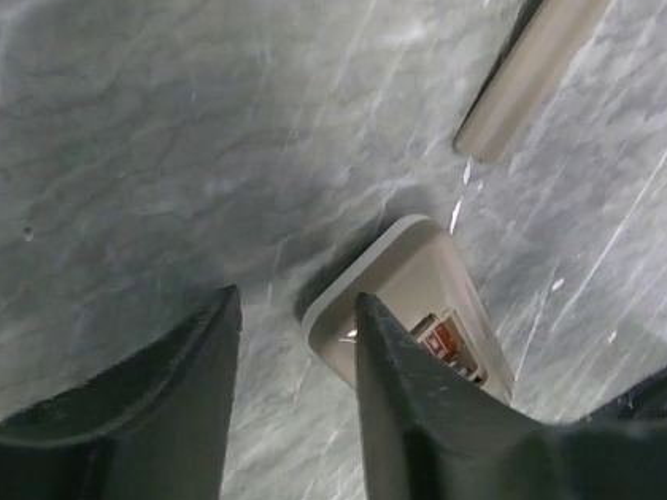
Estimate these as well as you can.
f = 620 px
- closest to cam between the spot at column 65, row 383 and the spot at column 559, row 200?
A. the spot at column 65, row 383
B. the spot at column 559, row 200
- A. the spot at column 65, row 383
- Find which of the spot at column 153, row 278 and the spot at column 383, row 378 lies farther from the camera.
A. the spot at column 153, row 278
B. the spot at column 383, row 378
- A. the spot at column 153, row 278
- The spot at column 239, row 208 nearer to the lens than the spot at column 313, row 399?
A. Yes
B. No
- A. Yes
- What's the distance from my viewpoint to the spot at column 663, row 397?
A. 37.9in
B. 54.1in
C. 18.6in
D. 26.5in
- C. 18.6in
